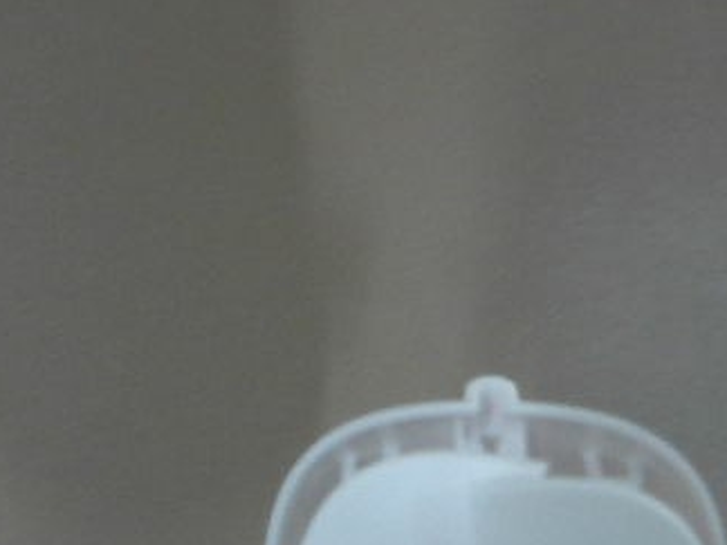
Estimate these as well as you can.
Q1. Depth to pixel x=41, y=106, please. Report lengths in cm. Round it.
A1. Roughly 16 cm from the viewpoint.

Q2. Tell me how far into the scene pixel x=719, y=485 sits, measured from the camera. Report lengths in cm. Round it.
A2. Its depth is about 22 cm.

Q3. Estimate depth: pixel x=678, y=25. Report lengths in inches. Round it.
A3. About 7 in.

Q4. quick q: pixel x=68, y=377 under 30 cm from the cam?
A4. yes

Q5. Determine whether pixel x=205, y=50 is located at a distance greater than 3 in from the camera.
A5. yes

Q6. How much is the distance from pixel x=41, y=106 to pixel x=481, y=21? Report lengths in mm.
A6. They're about 70 mm apart.

